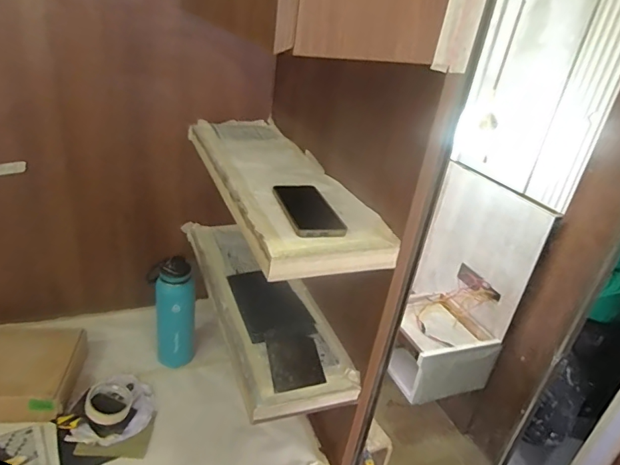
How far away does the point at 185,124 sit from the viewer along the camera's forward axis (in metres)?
1.064

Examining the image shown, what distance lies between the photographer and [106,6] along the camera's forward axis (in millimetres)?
884

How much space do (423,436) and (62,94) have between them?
75.35 inches

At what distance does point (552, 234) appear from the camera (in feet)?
5.394

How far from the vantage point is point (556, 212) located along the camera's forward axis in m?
1.608

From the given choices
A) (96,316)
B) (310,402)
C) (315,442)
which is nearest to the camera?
(310,402)

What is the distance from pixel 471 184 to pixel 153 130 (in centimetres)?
134.7

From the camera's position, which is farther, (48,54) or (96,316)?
(96,316)

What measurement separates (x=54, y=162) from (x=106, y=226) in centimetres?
21.1

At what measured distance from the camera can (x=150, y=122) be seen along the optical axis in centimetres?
102.5

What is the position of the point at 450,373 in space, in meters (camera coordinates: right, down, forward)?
(0.532, 0.538, 1.751)

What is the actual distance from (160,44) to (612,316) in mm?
1594

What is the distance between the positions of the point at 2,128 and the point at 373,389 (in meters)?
0.917

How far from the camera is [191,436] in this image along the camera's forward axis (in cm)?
91.5

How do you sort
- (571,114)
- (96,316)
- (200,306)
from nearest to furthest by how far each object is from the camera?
1. (96,316)
2. (200,306)
3. (571,114)

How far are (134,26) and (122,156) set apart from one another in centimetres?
29.3

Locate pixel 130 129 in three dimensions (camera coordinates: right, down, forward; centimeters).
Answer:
(-42.2, -24.2, 102.1)

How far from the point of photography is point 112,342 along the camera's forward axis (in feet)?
3.652

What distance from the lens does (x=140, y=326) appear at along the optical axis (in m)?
1.186

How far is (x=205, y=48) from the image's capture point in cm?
100.3

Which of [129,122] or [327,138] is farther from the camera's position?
[129,122]

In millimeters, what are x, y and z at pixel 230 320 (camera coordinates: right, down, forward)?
(-164, 180, 905)

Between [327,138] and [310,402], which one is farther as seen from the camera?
[327,138]
